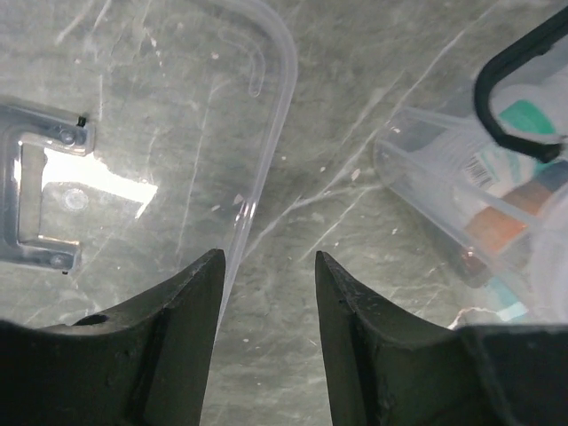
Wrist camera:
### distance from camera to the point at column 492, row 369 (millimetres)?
32 millimetres

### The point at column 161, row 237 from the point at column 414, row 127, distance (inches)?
6.0 inches

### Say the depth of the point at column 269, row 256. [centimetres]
20.8 centimetres

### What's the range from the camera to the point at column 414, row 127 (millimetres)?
191 millimetres

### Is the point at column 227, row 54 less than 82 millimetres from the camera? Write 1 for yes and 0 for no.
0

